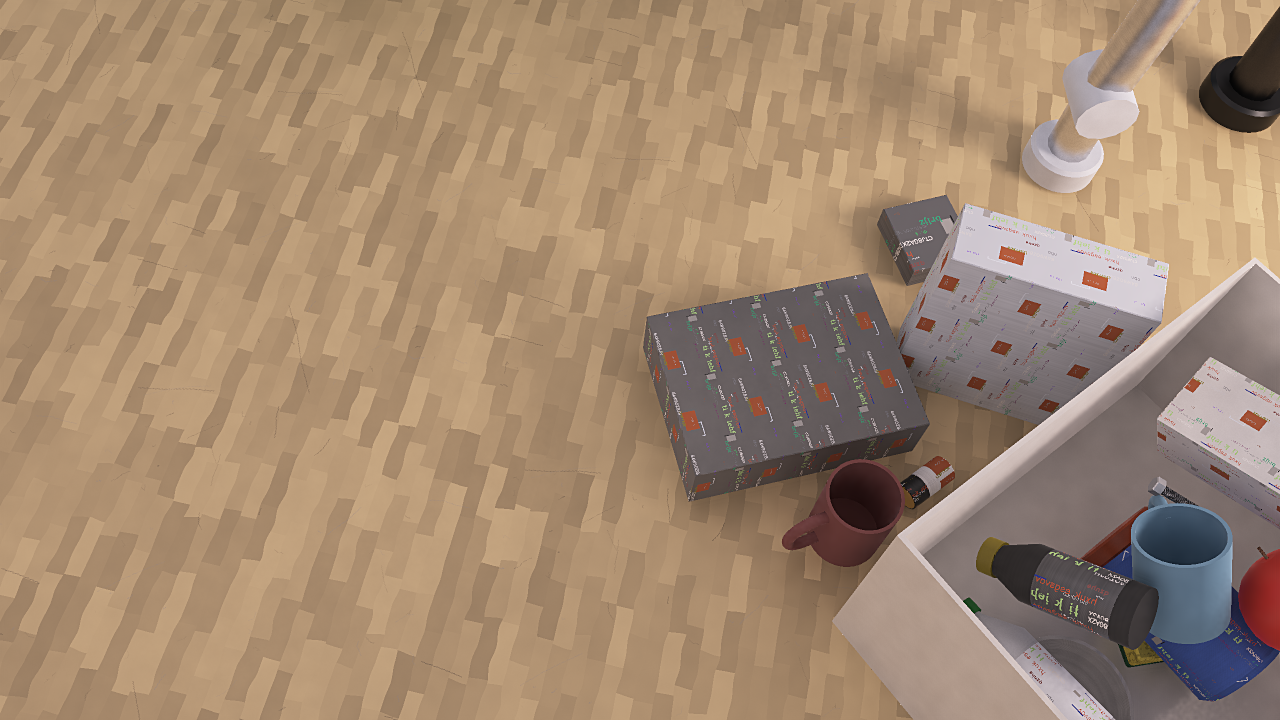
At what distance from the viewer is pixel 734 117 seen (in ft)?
4.060

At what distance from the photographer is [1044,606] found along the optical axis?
33.75 inches

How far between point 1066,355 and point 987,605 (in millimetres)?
228

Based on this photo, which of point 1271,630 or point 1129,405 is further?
point 1129,405

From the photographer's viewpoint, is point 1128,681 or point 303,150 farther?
point 303,150

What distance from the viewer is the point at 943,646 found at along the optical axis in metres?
0.818

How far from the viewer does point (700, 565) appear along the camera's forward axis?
3.266 feet

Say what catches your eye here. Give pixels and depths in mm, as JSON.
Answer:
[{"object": "mug", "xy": [1184, 587], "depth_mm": 817}]

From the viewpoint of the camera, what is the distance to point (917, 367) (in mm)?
1062

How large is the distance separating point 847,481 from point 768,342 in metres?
0.145

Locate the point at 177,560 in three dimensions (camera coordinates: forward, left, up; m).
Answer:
(0.971, 0.396, -0.172)

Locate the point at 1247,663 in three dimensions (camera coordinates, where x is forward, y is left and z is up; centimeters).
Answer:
(87.5, -46.9, -23.4)

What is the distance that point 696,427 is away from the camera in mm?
991

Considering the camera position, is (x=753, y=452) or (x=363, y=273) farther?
(x=363, y=273)

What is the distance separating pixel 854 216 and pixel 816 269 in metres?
0.081

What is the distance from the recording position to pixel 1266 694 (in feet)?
3.171

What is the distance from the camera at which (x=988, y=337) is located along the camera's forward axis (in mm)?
986

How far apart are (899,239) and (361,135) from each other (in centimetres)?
57.0
